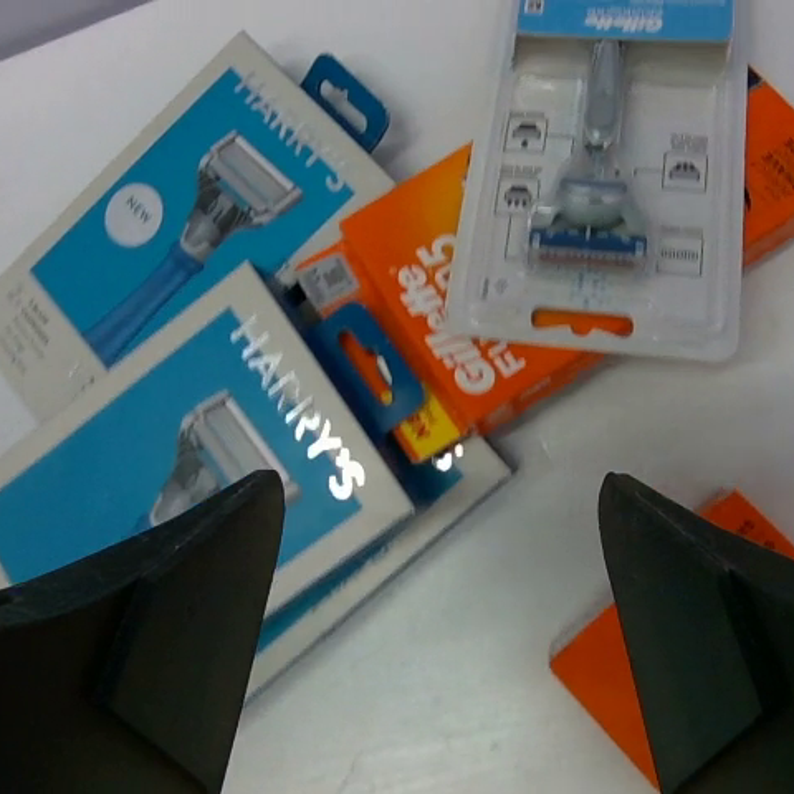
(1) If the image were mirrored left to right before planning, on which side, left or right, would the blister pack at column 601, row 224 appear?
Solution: Left
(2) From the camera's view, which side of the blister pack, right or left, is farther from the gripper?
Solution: Right
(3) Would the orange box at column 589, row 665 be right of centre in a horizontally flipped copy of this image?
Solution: No
